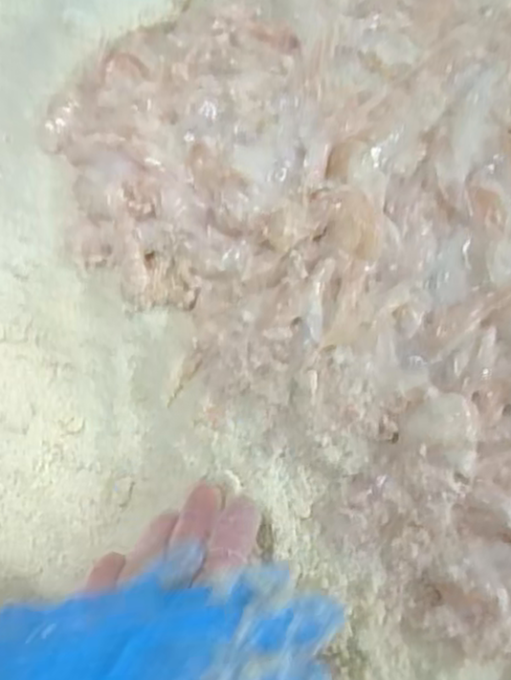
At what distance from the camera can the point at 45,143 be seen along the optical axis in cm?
45.0

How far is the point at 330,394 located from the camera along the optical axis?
1.255ft

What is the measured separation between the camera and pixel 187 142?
0.421 m

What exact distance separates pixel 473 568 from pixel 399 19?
0.300 m

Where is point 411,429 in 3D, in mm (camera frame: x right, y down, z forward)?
(78, 47, 369)

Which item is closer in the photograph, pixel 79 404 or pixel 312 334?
pixel 312 334

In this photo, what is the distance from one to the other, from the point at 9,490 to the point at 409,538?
0.726 feet

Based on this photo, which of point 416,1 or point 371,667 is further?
point 416,1

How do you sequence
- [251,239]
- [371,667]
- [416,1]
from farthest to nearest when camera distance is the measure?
[416,1]
[251,239]
[371,667]

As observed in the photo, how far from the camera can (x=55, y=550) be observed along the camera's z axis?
0.390 m

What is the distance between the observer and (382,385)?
1.260 feet

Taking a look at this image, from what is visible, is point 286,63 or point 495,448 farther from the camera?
point 286,63

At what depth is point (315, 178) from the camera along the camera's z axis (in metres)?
0.402

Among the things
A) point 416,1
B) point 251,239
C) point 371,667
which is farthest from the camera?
point 416,1

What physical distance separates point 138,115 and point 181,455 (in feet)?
0.614

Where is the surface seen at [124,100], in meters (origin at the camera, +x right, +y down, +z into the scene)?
(-0.073, -0.127, 0.429)

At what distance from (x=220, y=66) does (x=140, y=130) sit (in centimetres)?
5.5

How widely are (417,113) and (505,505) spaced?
0.695 ft

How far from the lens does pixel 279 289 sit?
1.316 feet

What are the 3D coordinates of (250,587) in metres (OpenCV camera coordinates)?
(-0.002, 0.103, 0.289)

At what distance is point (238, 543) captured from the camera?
332mm

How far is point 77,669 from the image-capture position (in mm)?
247

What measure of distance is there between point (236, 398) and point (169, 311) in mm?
66
